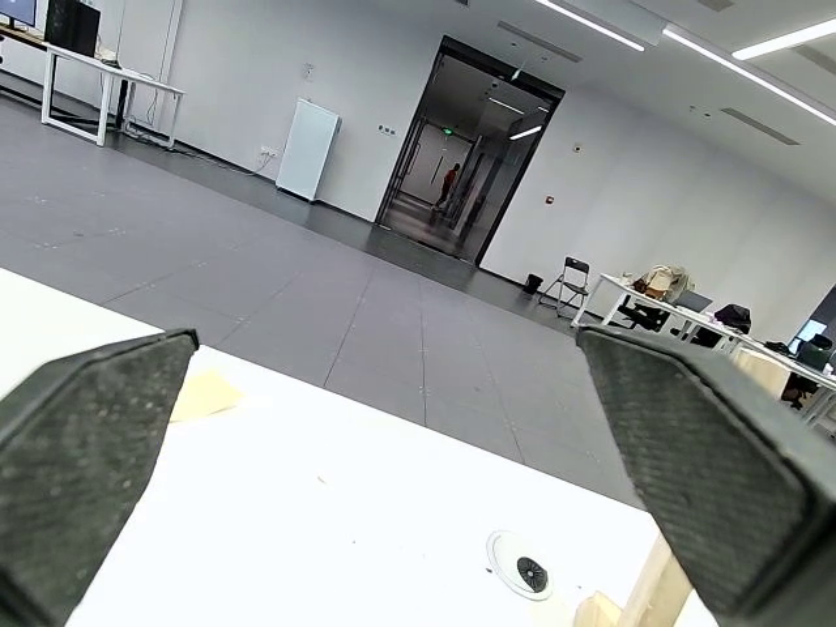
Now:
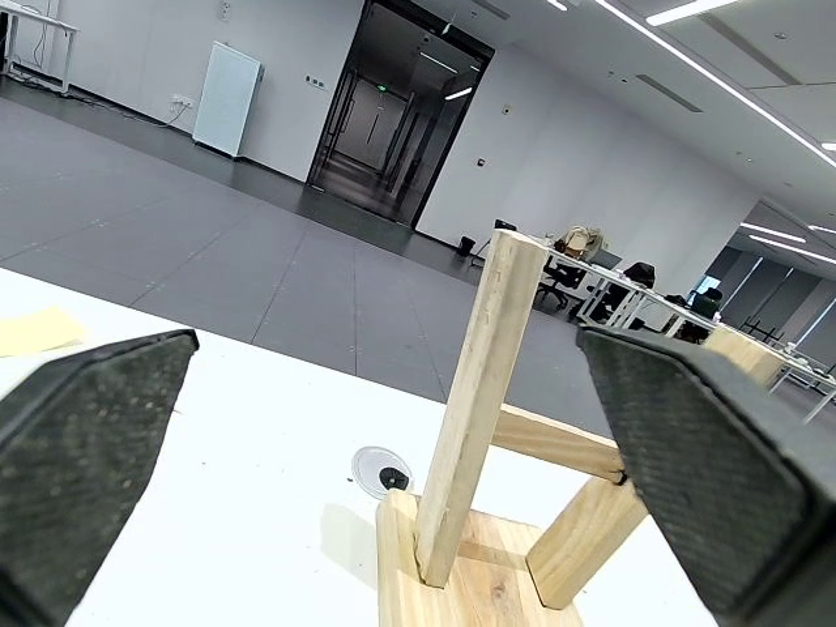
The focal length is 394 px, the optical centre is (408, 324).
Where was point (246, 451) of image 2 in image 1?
[384, 534]
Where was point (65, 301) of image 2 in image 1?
[212, 363]
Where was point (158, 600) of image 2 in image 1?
out of view
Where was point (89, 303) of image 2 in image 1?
[231, 366]
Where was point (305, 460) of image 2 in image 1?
[439, 547]
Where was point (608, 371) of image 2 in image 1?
on the gripper
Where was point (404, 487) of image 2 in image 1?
[543, 588]
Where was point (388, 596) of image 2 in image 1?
out of view
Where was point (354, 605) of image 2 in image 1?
out of view
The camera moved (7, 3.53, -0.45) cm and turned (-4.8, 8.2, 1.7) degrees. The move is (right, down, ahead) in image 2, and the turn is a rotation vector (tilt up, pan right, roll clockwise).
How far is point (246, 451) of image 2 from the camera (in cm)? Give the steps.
In image 1: (384, 534)
Lens distortion: small
Without the rotation = (384, 534) rotated by (4.8, -8.2, -1.7) degrees = (334, 498)
Shift in x = 334 - 246 = 88 px
Pixels from centre = 334 - 408 = -74 px
Depth = (focal length · move right - pixels from centre · move ahead) / shift = (394 · 7 - (-74) · (-0.45)) / 88 = (2758 - 33.3) / 88 = 2724.7 / 88 = 31.0 cm
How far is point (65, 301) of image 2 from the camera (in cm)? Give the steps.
In image 1: (212, 363)
Lens distortion: small
Without the rotation = (212, 363) rotated by (4.8, -8.2, -1.7) degrees = (138, 339)
Shift in x = 138 - 65 = 73 px
Pixels from centre = 138 - 408 = -270 px
Depth = (focal length · move right - pixels from centre · move ahead) / shift = (394 · 7 - (-270) · (-0.45)) / 73 = (2758 - 121.5) / 73 = 2636.5 / 73 = 36.1 cm
